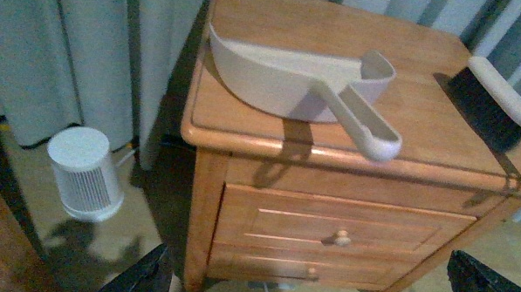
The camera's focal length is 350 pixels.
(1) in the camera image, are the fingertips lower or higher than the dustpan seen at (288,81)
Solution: lower
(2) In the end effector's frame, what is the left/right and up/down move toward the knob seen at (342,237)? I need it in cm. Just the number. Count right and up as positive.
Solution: +8.3, -24.5
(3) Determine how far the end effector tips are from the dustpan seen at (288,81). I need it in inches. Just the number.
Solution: 10.7
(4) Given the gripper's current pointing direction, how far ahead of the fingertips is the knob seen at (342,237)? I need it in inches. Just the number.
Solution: 12.6
